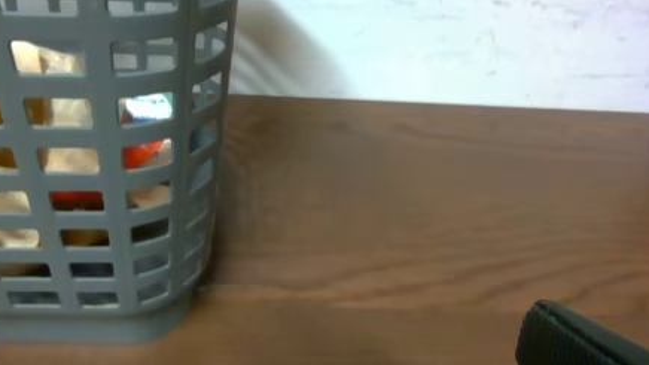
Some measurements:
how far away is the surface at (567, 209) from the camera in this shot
47.3 cm
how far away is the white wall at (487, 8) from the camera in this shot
58.9 cm
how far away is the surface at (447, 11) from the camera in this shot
58.5 cm
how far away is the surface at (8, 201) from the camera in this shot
20.5 cm
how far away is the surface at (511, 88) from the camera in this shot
65.3 cm
